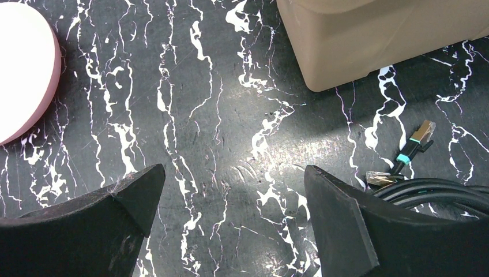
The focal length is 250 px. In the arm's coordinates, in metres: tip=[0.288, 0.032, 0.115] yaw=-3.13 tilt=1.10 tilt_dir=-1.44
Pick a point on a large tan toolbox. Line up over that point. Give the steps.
Large tan toolbox: at (353, 36)
Spot straight below the gripper: (260, 180)
Error right in the image ≈ 0.077 m
Error up in the image ≈ 0.080 m
Image right, in the arm's axes = (cos(yaw), sin(yaw)) = (cos(-3.13), sin(-3.13)) = (-1.000, -0.012)
Image up, in the arm's axes = (-sin(yaw), cos(yaw)) = (0.012, -1.000)
Move = error right · image right + error up · image up = 0.077 · (-1.000, -0.012) + 0.080 · (0.012, -1.000) = (-0.076, -0.081) m
Target = tip + move = (0.288, 0.032) + (-0.076, -0.081) = (0.212, -0.049) m
Distance to move = √((-0.076)² + (-0.081)²) = 0.111 m
Already lined up (within 0.02 m)? 0.111 ≥ 0.02, so no
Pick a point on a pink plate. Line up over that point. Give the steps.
Pink plate: at (29, 46)
Spot straight below the gripper: (260, 180)
Error right in the image ≈ -0.304 m
Error up in the image ≈ 0.184 m
Image right, in the arm's axes = (cos(yaw), sin(yaw)) = (cos(-3.13), sin(-3.13)) = (-1.000, -0.012)
Image up, in the arm's axes = (-sin(yaw), cos(yaw)) = (0.012, -1.000)
Move = error right · image right + error up · image up = -0.304 · (-1.000, -0.012) + 0.184 · (0.012, -1.000) = (0.306, -0.180) m
Target = tip + move = (0.288, 0.032) + (0.306, -0.180) = (0.594, -0.148) m
Distance to move = √(0.306² + (-0.180)²) = 0.355 m
Already lined up (within 0.02 m)? 0.355 ≥ 0.02, so no
